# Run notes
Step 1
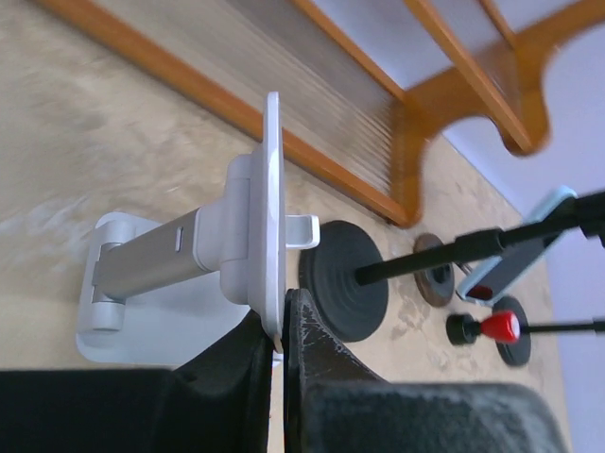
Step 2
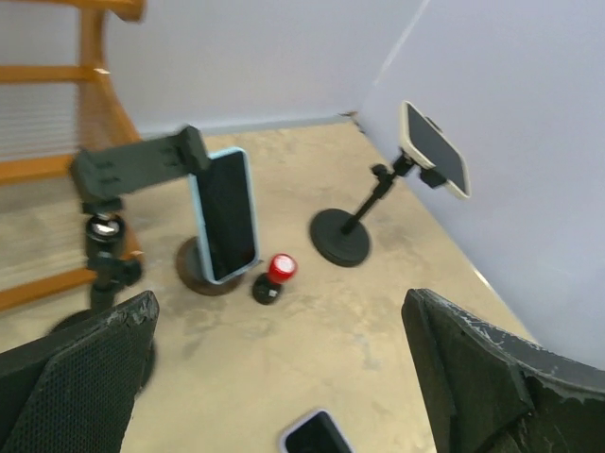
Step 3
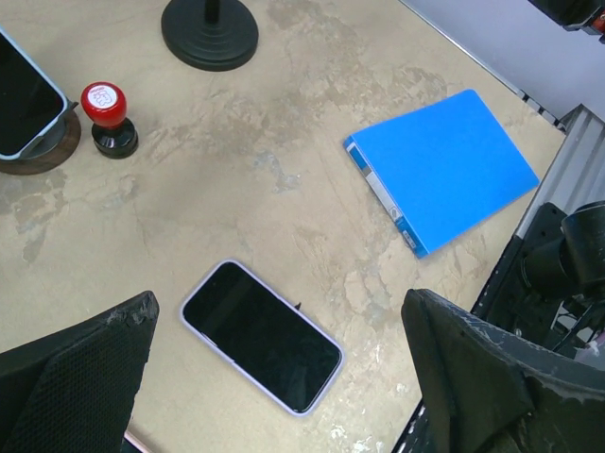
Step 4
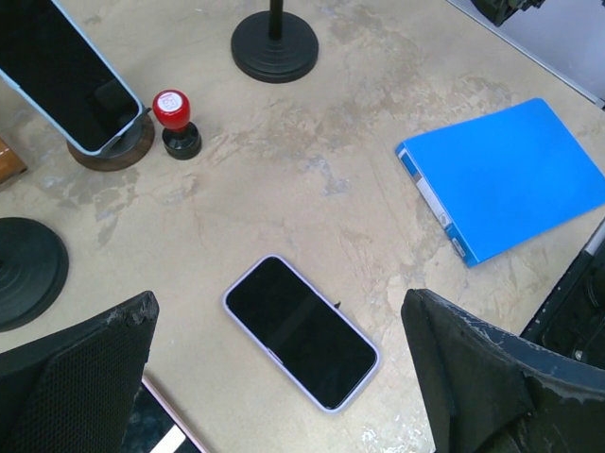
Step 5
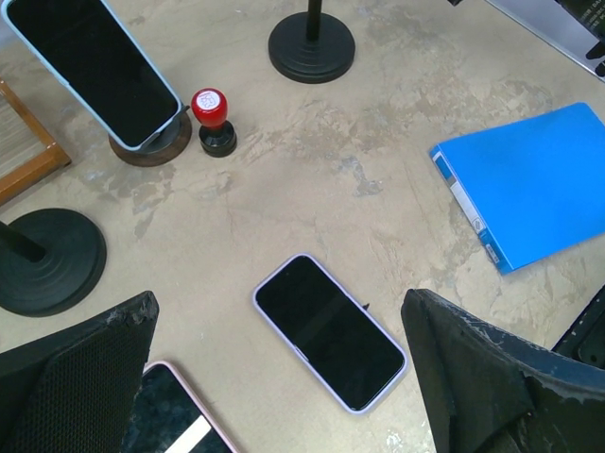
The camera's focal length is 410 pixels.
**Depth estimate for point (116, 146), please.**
0.461 m

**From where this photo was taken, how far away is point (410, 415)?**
0.364 m

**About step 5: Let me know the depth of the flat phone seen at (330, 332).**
0.383 m

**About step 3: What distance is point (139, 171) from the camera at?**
0.410 m

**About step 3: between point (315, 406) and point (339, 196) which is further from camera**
point (339, 196)

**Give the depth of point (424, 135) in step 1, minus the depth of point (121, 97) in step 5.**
0.086 m

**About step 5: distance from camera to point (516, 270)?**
0.421 m

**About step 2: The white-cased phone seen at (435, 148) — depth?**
0.505 m

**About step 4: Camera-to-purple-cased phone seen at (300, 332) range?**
0.382 m

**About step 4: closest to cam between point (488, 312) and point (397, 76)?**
point (488, 312)

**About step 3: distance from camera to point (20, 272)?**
0.354 m

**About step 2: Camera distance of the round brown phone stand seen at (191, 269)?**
0.520 m

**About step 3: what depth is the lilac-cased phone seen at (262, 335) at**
0.374 m

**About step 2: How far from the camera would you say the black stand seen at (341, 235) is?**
0.664 m

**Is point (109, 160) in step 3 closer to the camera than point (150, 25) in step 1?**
nope

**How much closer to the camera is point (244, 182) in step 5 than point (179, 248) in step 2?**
0.086 m

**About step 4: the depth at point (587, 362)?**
0.387 m

